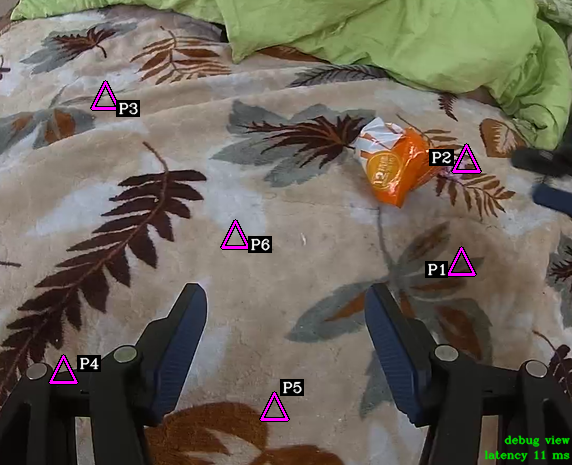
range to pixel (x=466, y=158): 34.4 centimeters
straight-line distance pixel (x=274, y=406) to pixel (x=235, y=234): 11.1 centimeters
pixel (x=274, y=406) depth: 15.2 centimeters
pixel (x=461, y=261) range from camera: 24.3 centimeters
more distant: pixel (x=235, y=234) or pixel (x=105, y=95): pixel (x=105, y=95)
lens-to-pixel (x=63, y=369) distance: 13.1 centimeters
